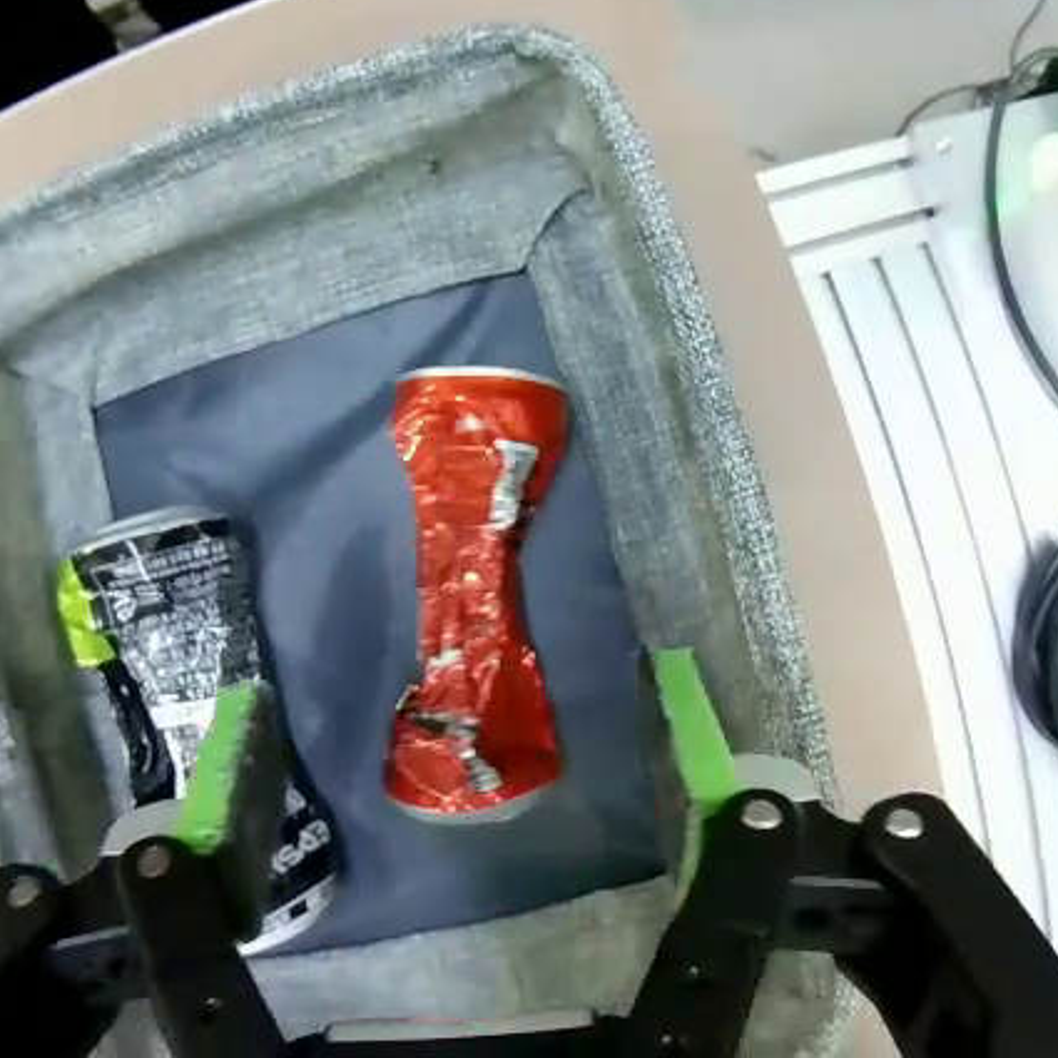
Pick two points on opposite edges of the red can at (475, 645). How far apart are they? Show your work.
Physical size ≈ 12.1 cm
Edges: (472, 821), (481, 370)
Size in pixels = √((481 - 472)² + (821 - 370)²) = 451 px
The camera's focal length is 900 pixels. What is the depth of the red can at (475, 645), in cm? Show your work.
Depth = focal length · physical size / size in pixels = 900 · 12.1 / 451 = 24.1 cm
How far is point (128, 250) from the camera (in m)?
0.261
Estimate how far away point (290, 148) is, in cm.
24.5
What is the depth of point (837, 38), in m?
1.039
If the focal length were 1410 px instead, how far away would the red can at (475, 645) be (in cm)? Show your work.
Depth = focal length · physical size / size in pixels = 1410 · 12.1 / 451 = 37.8 cm
